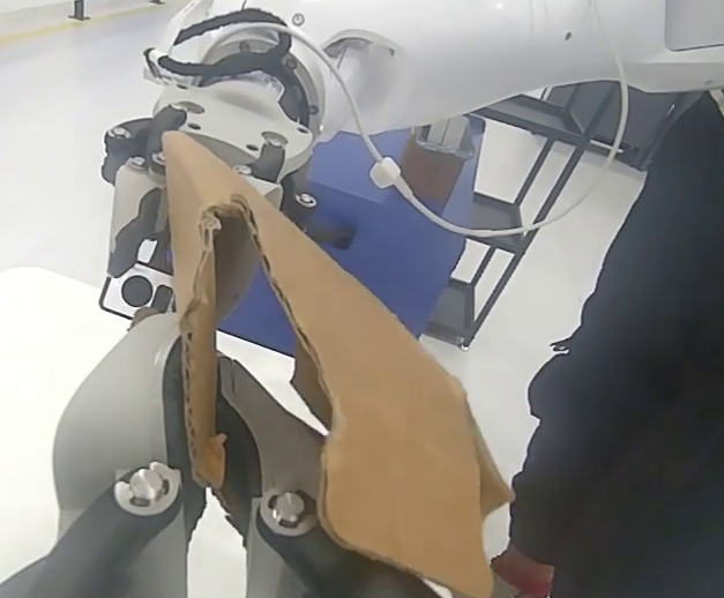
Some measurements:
Is pixel (x=45, y=212) further away from the camera than pixel (x=699, y=418)? Return a boolean.
True

Check whether pixel (x=79, y=15) lies at a greater depth than pixel (x=217, y=558). Return a boolean.
True

Are the camera and pixel (x=652, y=360) less than 36 in apart? Return a boolean.
True

